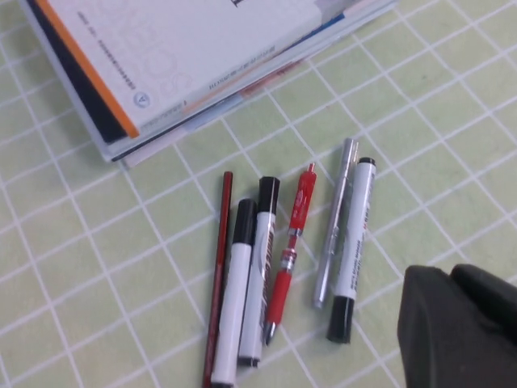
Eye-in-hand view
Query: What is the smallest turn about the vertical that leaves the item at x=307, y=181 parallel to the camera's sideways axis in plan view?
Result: 75 deg
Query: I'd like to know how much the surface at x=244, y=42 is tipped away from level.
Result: 4 deg
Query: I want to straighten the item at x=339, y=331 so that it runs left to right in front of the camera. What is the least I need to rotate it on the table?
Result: 77 deg
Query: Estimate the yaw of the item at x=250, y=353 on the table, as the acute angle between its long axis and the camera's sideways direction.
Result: 84 deg
